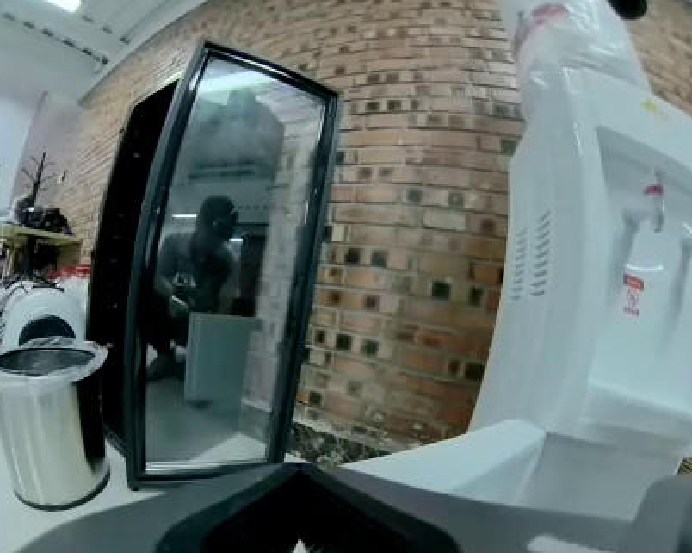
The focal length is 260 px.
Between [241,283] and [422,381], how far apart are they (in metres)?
0.501

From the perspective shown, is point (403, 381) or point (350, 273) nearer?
point (403, 381)

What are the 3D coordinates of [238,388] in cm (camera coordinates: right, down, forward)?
(-23.5, 24.4, 50.0)

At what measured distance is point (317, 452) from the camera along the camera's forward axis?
0.646 m

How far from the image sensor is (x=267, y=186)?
1.818 feet

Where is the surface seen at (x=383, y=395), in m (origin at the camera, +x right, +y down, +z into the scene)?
(0.107, 0.311, 0.648)

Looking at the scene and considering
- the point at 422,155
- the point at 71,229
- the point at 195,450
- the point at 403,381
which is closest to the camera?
the point at 195,450

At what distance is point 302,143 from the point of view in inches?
23.89

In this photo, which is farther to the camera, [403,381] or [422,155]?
[422,155]

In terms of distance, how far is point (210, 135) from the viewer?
1.576ft

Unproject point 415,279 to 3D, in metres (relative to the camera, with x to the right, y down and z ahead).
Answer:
(0.178, 0.006, 0.676)

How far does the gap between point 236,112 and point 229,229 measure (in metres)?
0.270

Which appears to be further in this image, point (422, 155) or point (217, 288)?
point (422, 155)

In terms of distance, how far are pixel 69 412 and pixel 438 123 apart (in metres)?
1.119

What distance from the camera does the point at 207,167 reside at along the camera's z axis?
0.475 m

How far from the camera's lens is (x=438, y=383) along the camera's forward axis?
0.618 meters

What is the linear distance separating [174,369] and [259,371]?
18.6cm

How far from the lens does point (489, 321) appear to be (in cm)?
60.9

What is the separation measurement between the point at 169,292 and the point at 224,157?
11.79 inches

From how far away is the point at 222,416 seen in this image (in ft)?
1.555

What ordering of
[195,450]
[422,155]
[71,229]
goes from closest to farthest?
[195,450]
[422,155]
[71,229]

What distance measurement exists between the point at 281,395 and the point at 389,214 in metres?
0.542

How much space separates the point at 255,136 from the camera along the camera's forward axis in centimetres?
54.1
